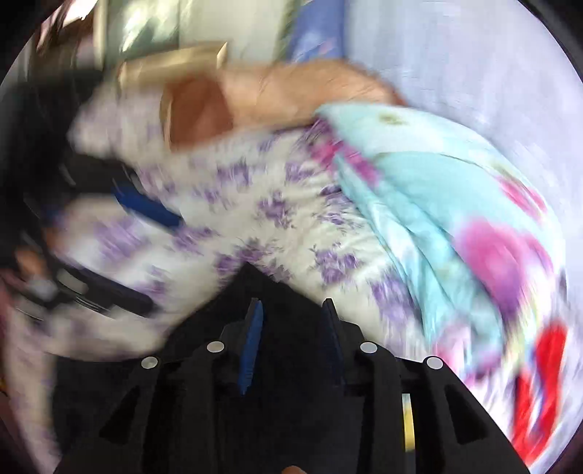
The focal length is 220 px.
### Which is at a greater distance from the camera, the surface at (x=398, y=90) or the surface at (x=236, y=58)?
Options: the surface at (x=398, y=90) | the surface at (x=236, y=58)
the surface at (x=236, y=58)

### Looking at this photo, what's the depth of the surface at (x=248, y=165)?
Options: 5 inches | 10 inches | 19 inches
10 inches

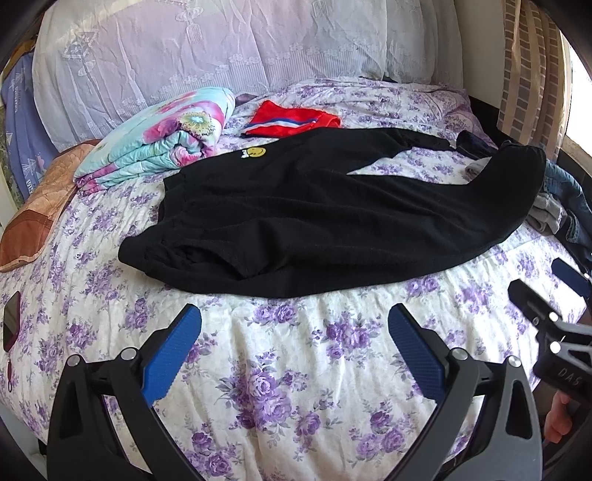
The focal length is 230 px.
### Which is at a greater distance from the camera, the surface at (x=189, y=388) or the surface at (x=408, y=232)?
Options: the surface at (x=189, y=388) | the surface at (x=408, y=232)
the surface at (x=408, y=232)

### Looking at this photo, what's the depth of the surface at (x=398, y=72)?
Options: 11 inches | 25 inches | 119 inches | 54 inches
25 inches

